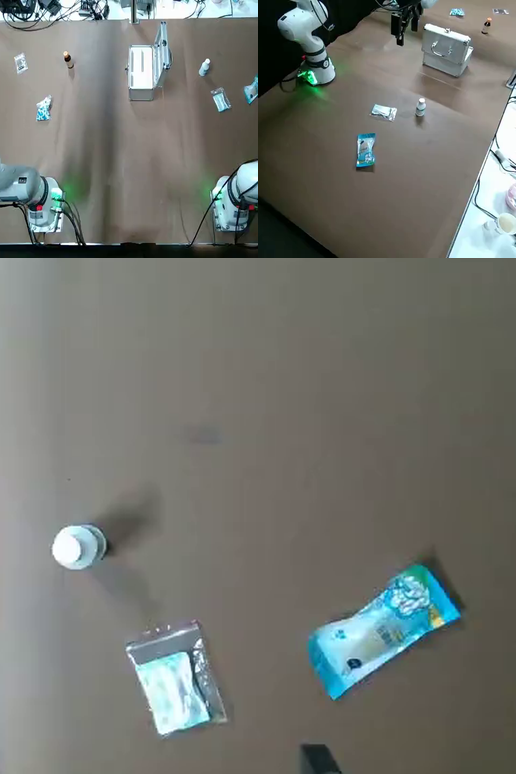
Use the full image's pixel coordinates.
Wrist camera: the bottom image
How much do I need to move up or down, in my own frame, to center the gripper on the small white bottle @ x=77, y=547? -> Up by 32 mm
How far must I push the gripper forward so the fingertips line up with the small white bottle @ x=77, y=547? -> About 373 mm
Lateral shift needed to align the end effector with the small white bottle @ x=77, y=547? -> Left by 95 mm
